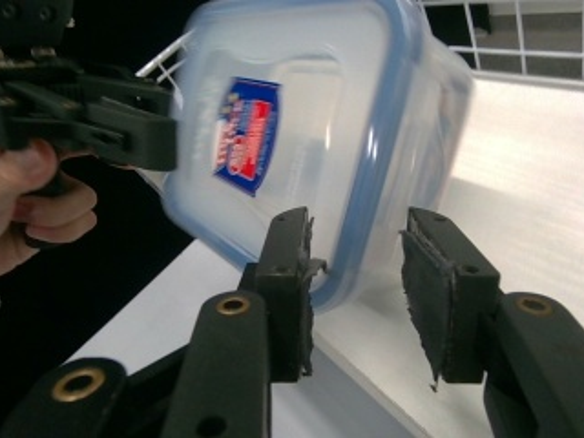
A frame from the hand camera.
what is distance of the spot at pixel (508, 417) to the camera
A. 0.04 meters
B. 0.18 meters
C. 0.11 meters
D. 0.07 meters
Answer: D
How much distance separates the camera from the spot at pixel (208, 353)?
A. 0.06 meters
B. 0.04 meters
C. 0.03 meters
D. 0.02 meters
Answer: A
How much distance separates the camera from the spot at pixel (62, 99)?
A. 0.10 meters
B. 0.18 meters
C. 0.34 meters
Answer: B
